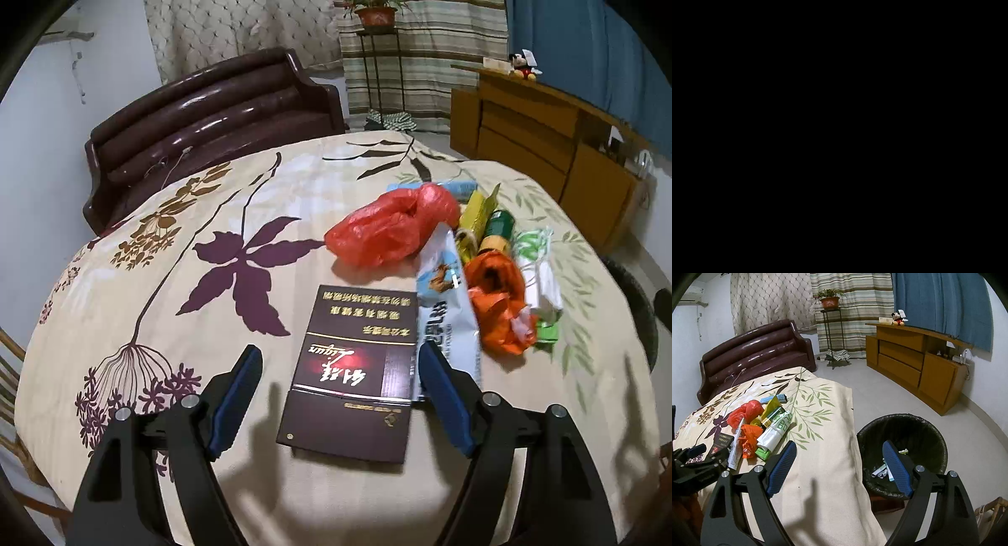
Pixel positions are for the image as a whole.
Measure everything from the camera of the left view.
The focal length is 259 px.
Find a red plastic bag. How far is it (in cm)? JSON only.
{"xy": [391, 229], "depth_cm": 15.5}
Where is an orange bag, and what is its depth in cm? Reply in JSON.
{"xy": [499, 302], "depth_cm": 11.2}
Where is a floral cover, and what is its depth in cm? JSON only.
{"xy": [210, 261], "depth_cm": 20.9}
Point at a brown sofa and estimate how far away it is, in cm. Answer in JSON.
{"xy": [219, 118], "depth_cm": 150.8}
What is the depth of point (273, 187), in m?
0.286
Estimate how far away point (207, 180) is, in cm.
38.9
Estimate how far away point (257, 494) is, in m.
0.091
